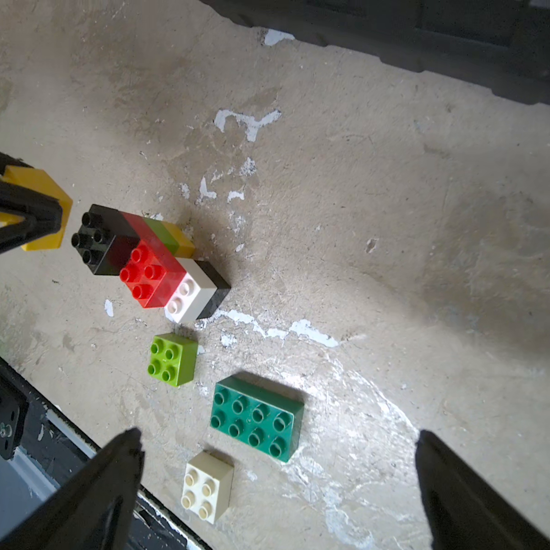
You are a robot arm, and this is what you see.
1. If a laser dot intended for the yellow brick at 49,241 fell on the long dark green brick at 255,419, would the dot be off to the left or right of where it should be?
right
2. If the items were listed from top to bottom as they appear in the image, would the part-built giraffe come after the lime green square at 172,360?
no
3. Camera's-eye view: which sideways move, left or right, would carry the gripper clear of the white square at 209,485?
right
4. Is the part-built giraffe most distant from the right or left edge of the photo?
right
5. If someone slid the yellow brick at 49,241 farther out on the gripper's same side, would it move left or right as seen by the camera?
left
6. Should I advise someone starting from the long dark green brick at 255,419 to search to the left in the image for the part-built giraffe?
yes
